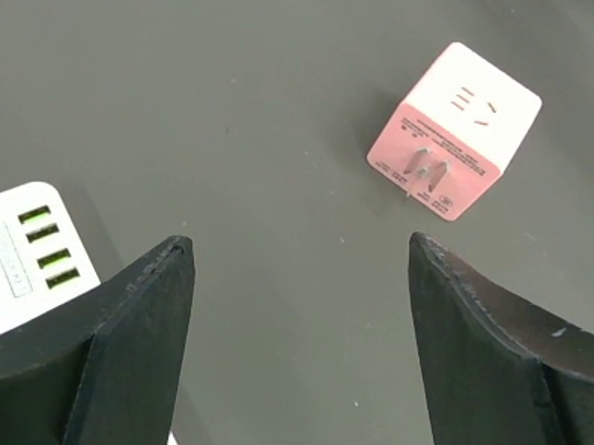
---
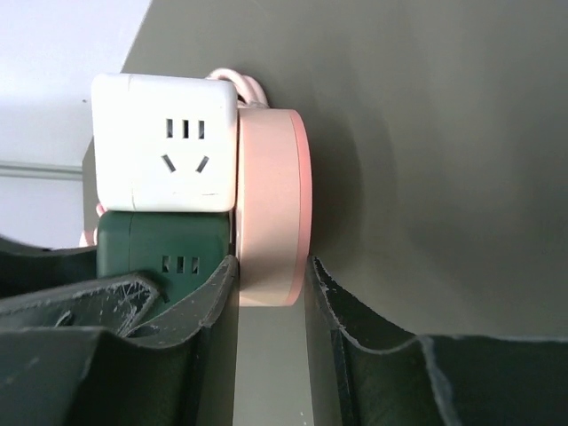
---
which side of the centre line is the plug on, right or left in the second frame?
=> left
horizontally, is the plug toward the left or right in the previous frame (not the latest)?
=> right
